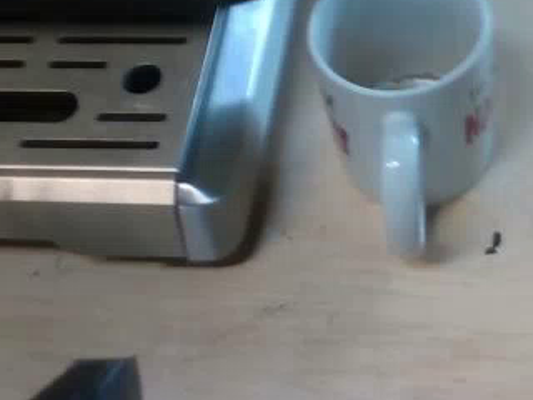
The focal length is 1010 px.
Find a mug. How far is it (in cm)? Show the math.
Pixel: (400, 37)
Edges: (334, 128), (494, 82)
Apparent size = √((494 - 334)² + (128 - 82)²) = 166 px
Real size ≈ 7.7 cm
Distance from the camera = focal length · real size / apparent size = 1010 · 7.7 / 166 = 46.8 cm
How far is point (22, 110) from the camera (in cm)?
49.8
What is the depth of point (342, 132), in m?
0.475
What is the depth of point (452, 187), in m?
0.503
